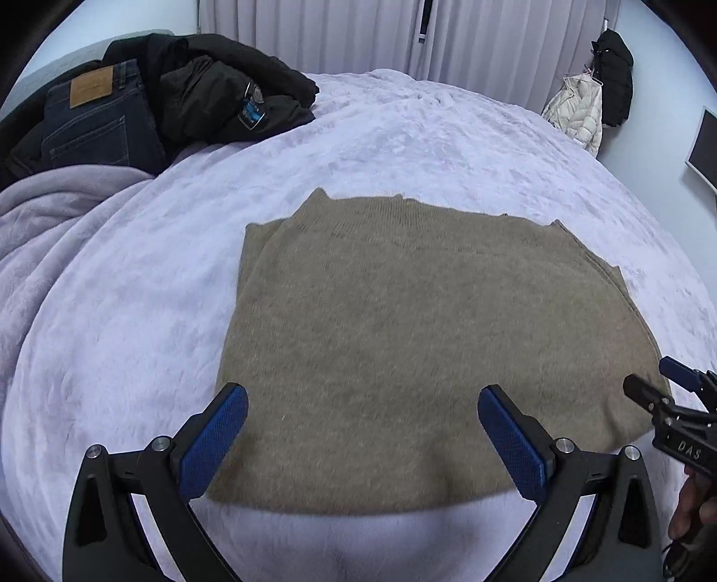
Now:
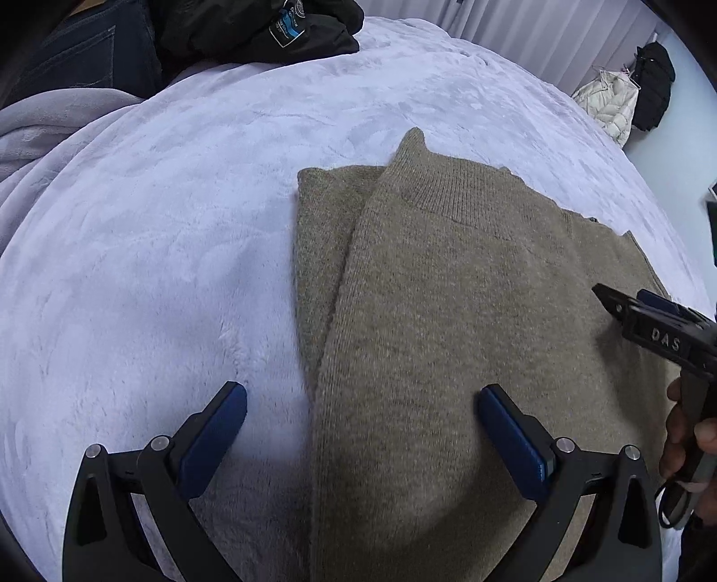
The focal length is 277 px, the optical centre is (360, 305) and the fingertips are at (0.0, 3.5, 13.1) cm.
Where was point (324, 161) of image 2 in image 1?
[267, 216]
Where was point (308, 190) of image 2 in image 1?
[248, 238]
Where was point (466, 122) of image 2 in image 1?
[382, 166]
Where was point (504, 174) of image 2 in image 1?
[393, 200]
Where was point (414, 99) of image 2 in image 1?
[342, 157]
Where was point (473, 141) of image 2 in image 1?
[383, 180]
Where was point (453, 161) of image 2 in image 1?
[348, 200]
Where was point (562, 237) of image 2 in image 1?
[460, 234]
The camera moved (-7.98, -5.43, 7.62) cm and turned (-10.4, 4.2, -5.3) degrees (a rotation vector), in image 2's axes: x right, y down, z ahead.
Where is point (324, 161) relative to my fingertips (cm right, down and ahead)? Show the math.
In image 1: (267, 216)
Lens distortion: too large to triangulate
Depth: about 15.8 cm
Right of the camera: about -2.3 cm
Down from the camera: about -9.2 cm
Offset = (right, down, depth) - fingertips = (-2.3, -9.2, 15.8) - (0.0, 3.5, 13.1) = (-2.3, -12.7, 2.7) cm
Between the fingers? no
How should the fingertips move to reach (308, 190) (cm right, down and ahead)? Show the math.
In image 1: (248, 238)
Lens distortion: too large to triangulate
Depth: about 12.6 cm
Right of the camera: about -2.6 cm
Down from the camera: about -5.7 cm
Offset = (right, down, depth) - fingertips = (-2.6, -5.7, 12.6) - (0.0, 3.5, 13.1) = (-2.6, -9.2, -0.5) cm
Between the fingers? no
